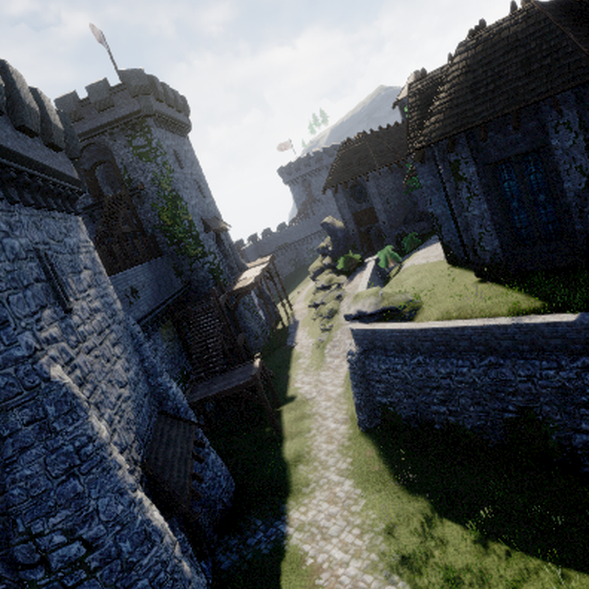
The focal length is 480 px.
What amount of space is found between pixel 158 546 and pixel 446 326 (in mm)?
10617

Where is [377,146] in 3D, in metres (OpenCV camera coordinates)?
(7.25, -12.91, 40.55)

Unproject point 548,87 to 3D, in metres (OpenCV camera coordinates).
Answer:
(8.13, -6.65, 14.56)

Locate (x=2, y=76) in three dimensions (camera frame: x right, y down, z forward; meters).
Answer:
(-7.95, -5.98, 13.21)

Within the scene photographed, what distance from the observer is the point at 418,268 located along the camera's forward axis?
25.6 meters

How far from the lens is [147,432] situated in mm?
16108

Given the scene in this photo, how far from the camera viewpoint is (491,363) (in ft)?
48.8

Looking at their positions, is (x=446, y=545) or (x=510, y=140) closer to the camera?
(x=446, y=545)

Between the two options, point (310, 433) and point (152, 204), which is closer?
point (310, 433)

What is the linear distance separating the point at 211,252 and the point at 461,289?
78.5ft

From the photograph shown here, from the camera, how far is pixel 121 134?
116 ft

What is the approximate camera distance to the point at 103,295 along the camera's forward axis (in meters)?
17.5

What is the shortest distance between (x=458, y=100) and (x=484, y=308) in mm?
7879

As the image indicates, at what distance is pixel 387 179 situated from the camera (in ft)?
131

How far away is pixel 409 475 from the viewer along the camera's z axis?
15681 millimetres

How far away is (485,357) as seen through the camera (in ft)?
49.6

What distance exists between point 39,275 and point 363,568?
1213cm

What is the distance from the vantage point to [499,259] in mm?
18311

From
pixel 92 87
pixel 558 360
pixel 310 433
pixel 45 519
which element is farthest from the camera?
pixel 92 87

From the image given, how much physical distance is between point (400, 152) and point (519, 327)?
30596 millimetres

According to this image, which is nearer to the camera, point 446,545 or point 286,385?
point 446,545

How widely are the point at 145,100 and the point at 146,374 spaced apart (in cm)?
2366

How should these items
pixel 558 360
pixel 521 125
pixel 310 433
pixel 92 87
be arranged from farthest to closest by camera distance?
pixel 92 87 > pixel 310 433 > pixel 521 125 > pixel 558 360
